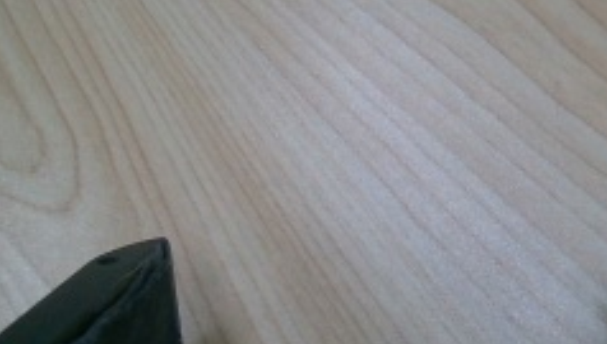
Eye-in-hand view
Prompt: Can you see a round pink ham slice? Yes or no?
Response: No.

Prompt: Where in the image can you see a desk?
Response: (406,108)

